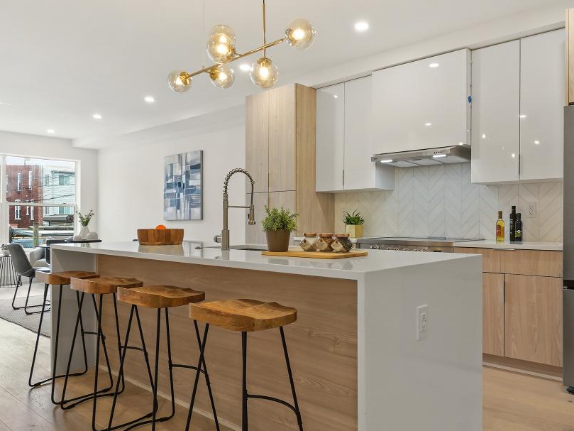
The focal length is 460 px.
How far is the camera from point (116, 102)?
6410 mm

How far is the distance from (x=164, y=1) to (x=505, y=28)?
261 cm

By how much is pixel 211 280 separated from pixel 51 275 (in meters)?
1.09

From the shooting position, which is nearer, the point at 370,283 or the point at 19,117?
the point at 370,283

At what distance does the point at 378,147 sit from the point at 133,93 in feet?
11.2

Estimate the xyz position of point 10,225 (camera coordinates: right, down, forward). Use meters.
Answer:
(-4.92, 0.18, 8.63)

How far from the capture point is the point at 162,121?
7.09 m

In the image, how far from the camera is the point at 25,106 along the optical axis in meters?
6.62

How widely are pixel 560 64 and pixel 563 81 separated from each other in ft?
0.44

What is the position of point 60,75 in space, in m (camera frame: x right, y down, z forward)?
(-2.48, -1.55, 5.26)

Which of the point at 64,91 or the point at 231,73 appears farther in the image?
the point at 64,91

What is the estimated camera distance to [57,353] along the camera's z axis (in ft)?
11.0

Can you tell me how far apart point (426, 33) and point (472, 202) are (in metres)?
1.52

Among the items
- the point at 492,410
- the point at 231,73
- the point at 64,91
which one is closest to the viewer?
the point at 492,410

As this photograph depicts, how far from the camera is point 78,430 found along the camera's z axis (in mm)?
2462

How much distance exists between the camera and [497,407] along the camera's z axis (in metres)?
2.60

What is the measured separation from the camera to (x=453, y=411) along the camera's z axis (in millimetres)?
1940

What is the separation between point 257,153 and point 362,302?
3.90 metres

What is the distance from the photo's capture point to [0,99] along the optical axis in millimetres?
6271

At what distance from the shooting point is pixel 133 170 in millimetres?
8723

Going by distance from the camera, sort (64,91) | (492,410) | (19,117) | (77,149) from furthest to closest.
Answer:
(77,149)
(19,117)
(64,91)
(492,410)

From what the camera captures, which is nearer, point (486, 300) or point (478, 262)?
point (478, 262)

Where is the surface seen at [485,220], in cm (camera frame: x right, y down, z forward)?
(175, 4, 386)
